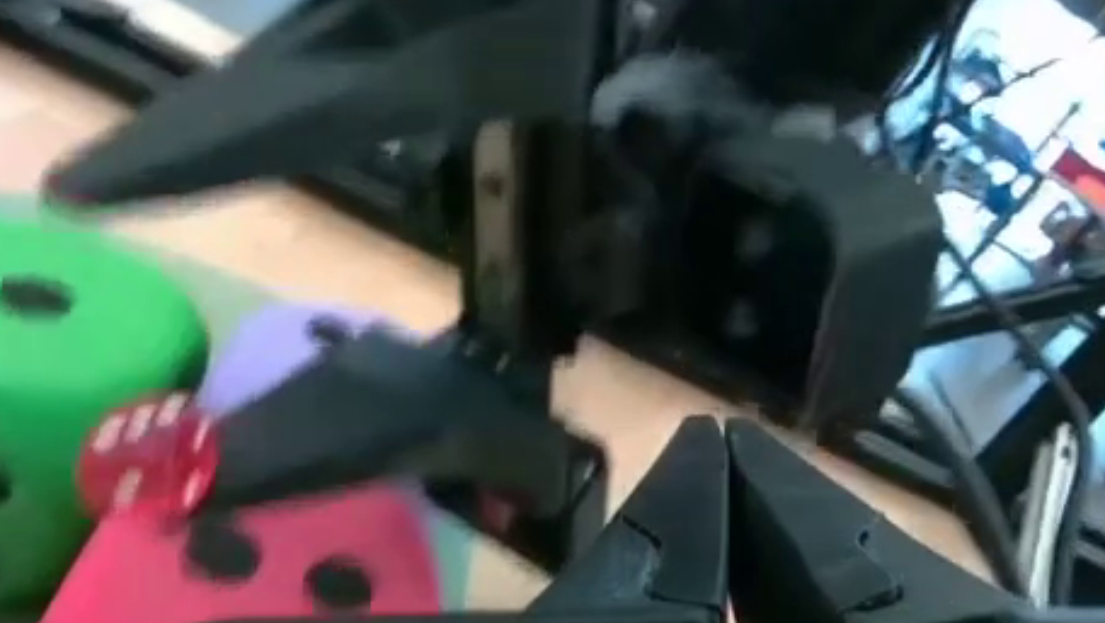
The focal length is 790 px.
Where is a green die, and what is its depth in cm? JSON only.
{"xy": [37, 326], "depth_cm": 20.5}
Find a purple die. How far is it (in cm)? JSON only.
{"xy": [289, 333], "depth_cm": 25.4}
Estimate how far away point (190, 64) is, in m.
0.492
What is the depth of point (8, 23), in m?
0.434
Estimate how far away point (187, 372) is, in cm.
22.4
